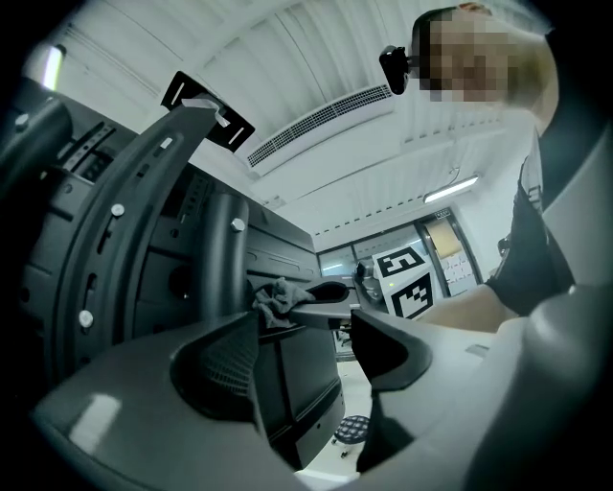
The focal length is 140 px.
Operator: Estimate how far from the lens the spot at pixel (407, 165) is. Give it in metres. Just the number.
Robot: 1.82
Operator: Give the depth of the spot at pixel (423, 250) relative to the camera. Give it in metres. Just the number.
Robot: 2.78
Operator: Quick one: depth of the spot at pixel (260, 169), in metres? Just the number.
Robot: 1.30
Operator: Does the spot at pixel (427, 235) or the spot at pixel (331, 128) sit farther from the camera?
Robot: spot at pixel (427, 235)
